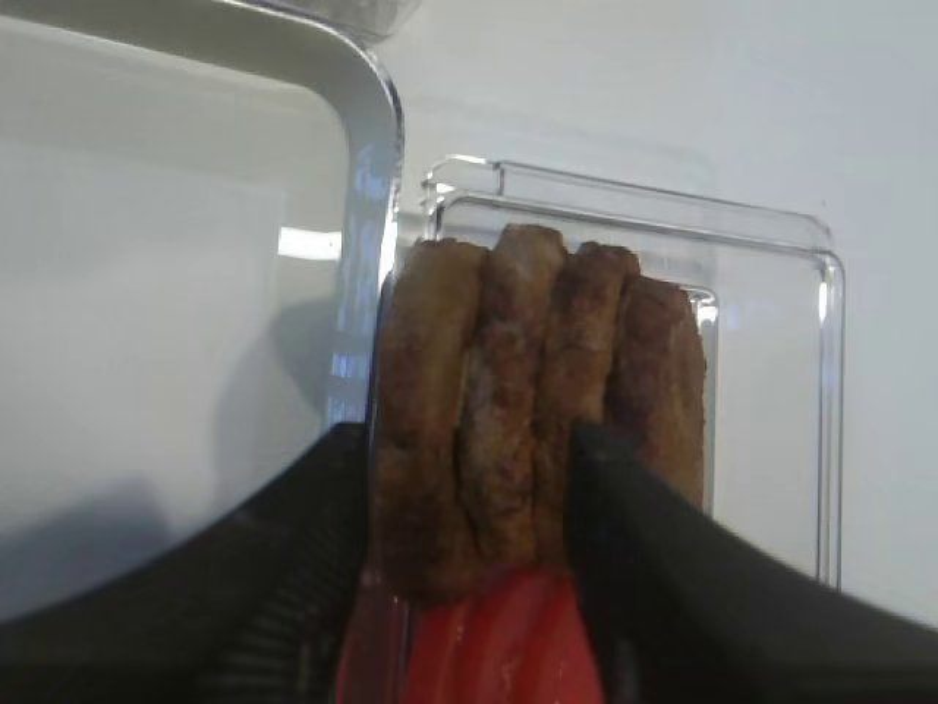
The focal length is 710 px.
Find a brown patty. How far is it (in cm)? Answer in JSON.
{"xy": [588, 292], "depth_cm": 16.7}
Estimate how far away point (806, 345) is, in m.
0.279
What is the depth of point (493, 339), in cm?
15.1
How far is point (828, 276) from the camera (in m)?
0.286
